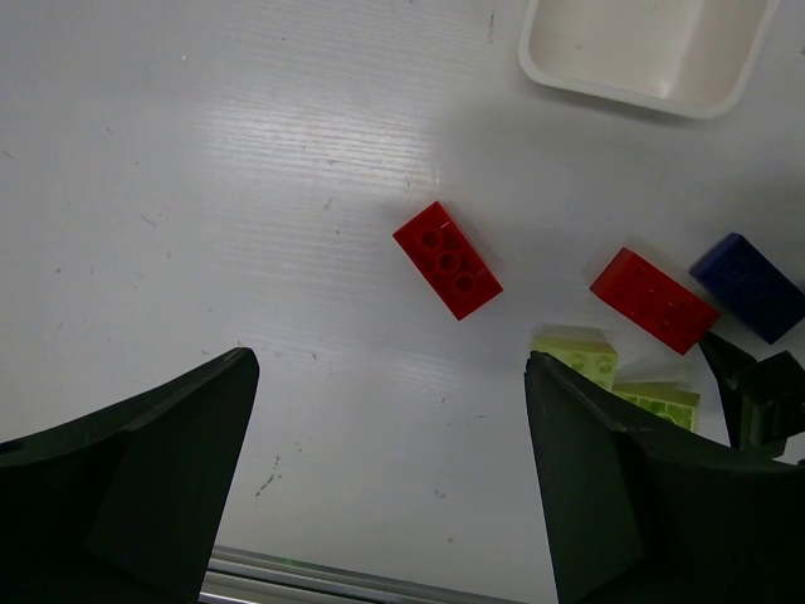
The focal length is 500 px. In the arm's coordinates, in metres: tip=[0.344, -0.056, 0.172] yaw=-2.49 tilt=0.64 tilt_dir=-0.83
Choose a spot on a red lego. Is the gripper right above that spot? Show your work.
Red lego: pixel (432, 239)
Where the gripper would land: (411, 270)
Offset right in the image ≈ 0.012 m
Offset up in the image ≈ 0.021 m
Image right, in the arm's axes = (cos(yaw), sin(yaw)) = (cos(-2.49), sin(-2.49)) = (-0.795, -0.606)
Image up, in the arm's axes = (-sin(yaw), cos(yaw)) = (0.606, -0.795)
Move = offset right × image right + offset up × image up = 0.012 × (-0.795, -0.606) + 0.021 × (0.606, -0.795) = (0.003, -0.024) m
Target = tip + move = (0.344, -0.056) + (0.003, -0.024) = (0.347, -0.080) m
Length of the move = √(0.003² + (-0.024)²) = 0.024 m
Lined up (within 0.02 m)? 0.024 ≥ 0.02, so no
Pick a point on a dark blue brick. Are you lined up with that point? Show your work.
Dark blue brick: pixel (736, 273)
Where the gripper would land: (411, 270)
Offset right in the image ≈ 0.185 m
Offset up in the image ≈ 0.005 m
Image right, in the arm's axes = (cos(yaw), sin(yaw)) = (cos(-2.49), sin(-2.49)) = (-0.795, -0.606)
Image up, in the arm's axes = (-sin(yaw), cos(yaw)) = (0.606, -0.795)
Move = offset right × image right + offset up × image up = 0.185 × (-0.795, -0.606) + 0.005 × (0.606, -0.795) = (-0.144, -0.116) m
Target = tip + move = (0.344, -0.056) + (-0.144, -0.116) = (0.200, -0.172) m
Length of the move = √((-0.144)² + (-0.116)²) = 0.185 m
Lined up (within 0.02 m)? 0.185 ≥ 0.02, so no
